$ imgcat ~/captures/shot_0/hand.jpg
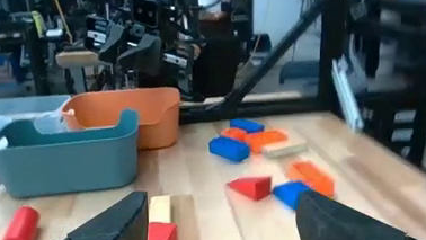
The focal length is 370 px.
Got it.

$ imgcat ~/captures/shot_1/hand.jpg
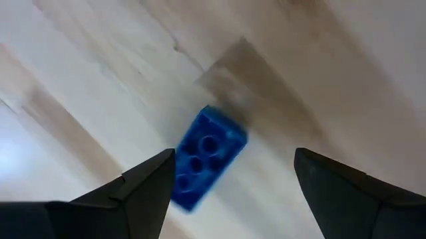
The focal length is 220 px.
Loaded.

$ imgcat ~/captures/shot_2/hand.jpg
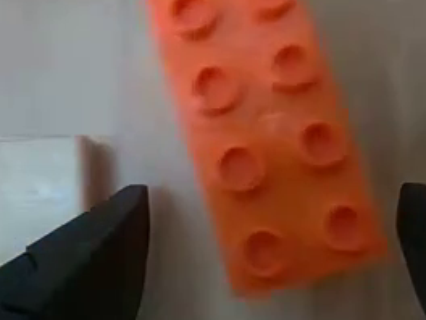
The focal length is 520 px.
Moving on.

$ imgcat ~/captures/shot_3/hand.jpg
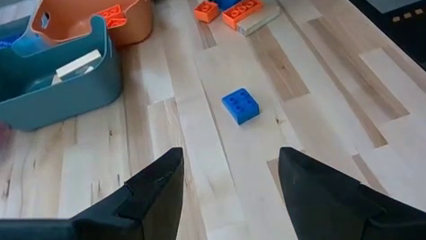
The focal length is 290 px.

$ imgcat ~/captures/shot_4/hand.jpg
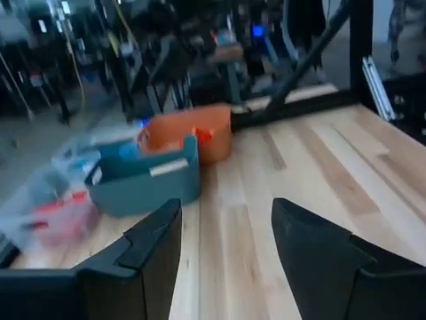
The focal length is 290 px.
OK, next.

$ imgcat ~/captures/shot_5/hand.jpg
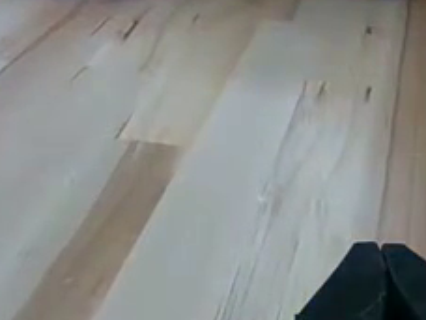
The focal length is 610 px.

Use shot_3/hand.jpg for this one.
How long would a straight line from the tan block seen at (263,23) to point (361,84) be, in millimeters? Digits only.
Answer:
193
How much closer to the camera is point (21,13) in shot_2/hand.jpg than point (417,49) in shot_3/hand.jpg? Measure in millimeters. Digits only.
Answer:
272
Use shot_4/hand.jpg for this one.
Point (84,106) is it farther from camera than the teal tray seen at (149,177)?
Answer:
Yes
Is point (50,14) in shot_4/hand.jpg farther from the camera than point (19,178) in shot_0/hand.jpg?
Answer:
Yes
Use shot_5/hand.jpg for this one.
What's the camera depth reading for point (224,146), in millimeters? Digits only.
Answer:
298
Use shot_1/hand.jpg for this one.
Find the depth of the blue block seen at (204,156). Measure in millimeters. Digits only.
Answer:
128
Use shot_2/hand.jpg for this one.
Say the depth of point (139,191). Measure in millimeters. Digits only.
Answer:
104
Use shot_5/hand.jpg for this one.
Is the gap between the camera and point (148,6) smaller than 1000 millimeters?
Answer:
Yes
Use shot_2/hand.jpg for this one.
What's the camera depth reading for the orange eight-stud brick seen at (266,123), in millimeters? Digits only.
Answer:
102
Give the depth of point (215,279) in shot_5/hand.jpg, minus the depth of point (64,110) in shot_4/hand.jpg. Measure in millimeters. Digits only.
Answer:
-4338
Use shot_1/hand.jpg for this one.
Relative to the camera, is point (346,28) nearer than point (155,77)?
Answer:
Yes
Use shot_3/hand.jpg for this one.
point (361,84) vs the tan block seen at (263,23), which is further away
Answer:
tan block seen at (263,23)
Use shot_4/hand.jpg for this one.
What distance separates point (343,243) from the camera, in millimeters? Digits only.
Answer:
71
